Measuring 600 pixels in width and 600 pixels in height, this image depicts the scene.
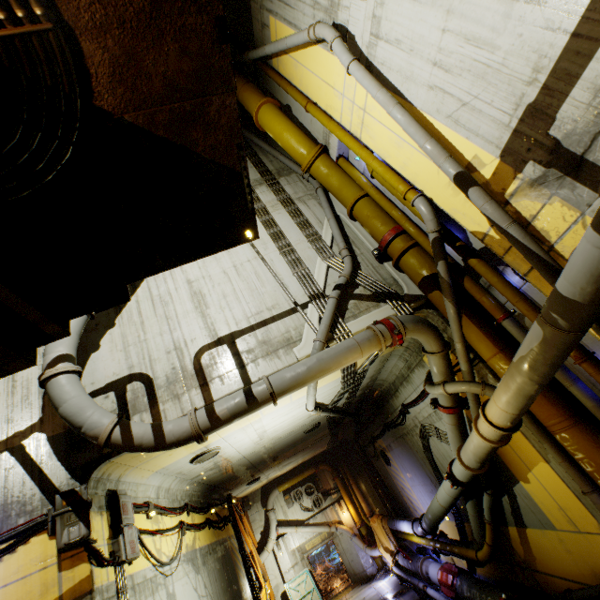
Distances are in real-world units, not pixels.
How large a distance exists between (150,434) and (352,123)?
27.0 ft

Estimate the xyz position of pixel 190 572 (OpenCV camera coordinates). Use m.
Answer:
(-2.97, 7.41, 8.16)

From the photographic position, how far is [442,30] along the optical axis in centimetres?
472

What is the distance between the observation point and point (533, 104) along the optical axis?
4.00 metres

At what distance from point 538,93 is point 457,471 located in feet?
24.3

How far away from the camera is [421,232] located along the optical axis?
7.09 metres

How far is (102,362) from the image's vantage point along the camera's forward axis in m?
6.70

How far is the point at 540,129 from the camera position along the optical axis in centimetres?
404

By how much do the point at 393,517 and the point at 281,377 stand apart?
45.0 feet

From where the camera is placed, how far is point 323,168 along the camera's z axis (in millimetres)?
8898

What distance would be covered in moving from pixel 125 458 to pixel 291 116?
36.4 feet

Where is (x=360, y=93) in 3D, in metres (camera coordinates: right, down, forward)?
(1.40, -4.77, 6.92)

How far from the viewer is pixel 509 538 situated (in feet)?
27.1

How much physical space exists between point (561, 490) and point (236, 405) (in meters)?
6.71

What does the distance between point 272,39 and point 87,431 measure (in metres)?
11.9

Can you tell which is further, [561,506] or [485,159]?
[561,506]

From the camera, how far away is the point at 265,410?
795 cm

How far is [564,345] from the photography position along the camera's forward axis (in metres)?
3.71

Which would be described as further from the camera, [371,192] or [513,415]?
[371,192]

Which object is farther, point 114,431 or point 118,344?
point 118,344

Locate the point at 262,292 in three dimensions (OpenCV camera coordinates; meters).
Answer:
(-0.98, -0.18, 7.75)

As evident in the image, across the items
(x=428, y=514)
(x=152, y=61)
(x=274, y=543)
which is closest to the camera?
(x=152, y=61)

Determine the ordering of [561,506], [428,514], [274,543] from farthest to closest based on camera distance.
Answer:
[274,543], [428,514], [561,506]
